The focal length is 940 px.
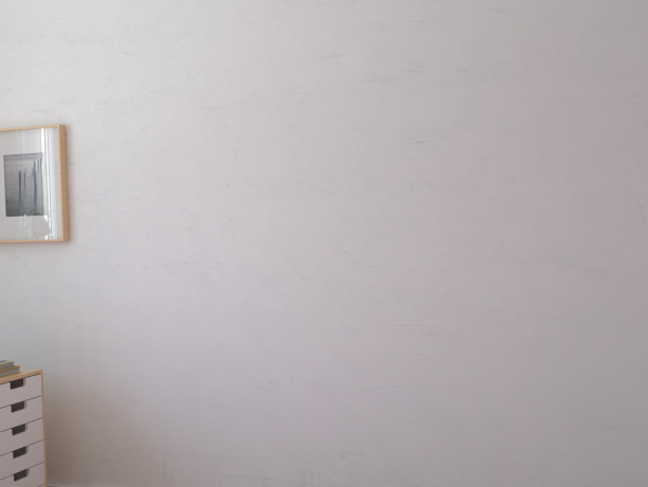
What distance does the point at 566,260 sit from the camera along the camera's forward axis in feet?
11.5

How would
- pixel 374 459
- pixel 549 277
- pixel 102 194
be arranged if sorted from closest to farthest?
pixel 549 277
pixel 374 459
pixel 102 194

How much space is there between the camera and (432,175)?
366cm

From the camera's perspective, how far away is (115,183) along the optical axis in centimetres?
411

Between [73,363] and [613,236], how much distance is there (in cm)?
238

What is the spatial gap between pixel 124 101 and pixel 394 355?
63.5 inches

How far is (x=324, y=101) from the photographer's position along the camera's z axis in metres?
3.79

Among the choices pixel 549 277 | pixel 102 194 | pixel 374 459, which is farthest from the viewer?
pixel 102 194

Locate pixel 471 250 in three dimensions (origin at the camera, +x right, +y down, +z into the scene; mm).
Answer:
(558, 29, 3617)

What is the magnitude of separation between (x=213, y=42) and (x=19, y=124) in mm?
1042

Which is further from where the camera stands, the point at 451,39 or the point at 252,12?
the point at 252,12

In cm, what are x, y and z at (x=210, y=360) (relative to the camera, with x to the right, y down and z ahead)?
(-49, 50, 398)

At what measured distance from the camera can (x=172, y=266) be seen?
403 centimetres

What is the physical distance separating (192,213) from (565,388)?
5.45 feet

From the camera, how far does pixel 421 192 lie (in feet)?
12.0

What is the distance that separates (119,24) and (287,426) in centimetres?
188

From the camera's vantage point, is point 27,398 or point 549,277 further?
point 27,398

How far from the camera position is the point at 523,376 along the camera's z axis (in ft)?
11.7

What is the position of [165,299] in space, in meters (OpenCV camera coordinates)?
(-0.69, 0.24, 4.04)

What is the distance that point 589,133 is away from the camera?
3470 mm

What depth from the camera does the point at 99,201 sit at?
414 centimetres

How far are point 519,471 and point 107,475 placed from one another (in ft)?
5.99

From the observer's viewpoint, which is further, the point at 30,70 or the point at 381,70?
the point at 30,70
